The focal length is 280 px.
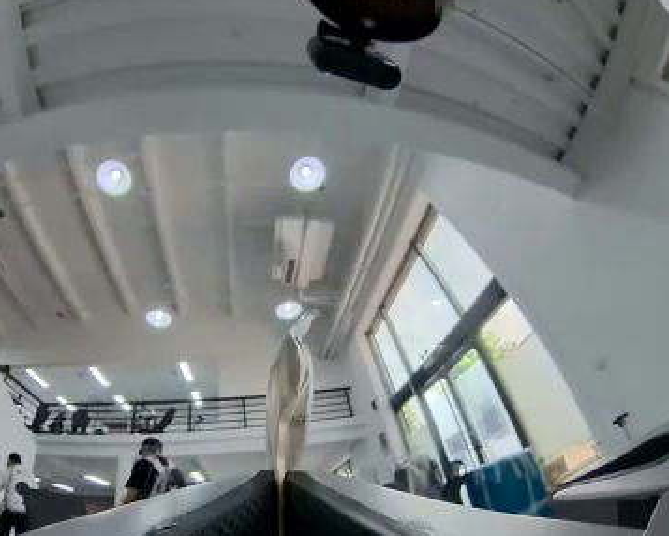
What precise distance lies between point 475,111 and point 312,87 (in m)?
1.019

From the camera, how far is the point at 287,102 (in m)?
1.307

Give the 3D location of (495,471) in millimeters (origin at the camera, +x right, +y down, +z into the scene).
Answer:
(1323, 1448, 1740)

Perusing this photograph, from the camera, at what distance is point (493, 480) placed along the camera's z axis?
1710 mm

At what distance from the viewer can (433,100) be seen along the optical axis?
5.128 ft

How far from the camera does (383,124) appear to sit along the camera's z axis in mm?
1479

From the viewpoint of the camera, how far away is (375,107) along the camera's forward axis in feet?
4.642

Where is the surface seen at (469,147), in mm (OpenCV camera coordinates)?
(790, -714, 1637)

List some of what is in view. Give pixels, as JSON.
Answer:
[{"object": "wrapper", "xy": [285, 418]}]

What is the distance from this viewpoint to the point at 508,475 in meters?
1.648

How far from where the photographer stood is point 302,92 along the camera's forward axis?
129.3 cm

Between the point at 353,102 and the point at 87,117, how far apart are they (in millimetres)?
1300

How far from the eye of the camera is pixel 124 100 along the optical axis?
3.509 feet
